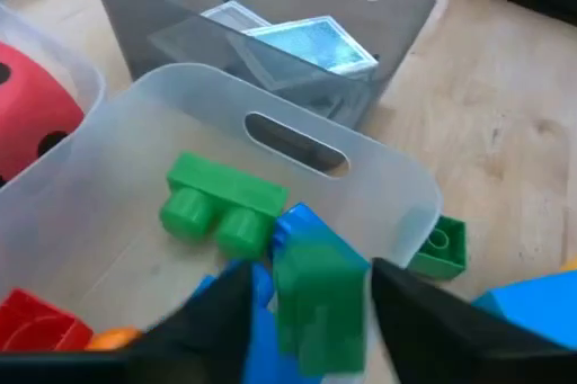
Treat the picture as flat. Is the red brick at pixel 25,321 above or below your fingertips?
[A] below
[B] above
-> A
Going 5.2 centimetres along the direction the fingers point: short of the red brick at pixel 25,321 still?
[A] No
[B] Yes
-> A
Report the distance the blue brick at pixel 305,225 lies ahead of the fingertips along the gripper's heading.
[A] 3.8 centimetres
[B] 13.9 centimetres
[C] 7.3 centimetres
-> C
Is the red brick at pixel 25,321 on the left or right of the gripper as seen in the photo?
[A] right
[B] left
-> B
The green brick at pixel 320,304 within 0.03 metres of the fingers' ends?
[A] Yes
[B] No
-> A
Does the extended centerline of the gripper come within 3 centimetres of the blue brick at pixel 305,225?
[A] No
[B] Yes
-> B
